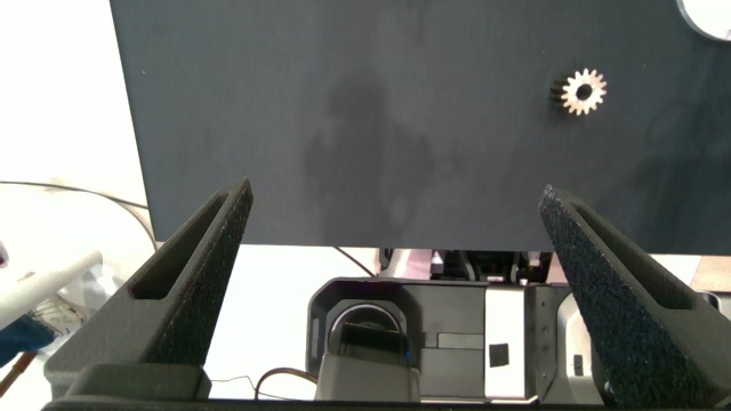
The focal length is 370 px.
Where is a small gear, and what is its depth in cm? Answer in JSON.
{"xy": [579, 91], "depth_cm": 35.7}
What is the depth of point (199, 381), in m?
0.062
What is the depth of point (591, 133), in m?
0.384
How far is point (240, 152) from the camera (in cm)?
39.3
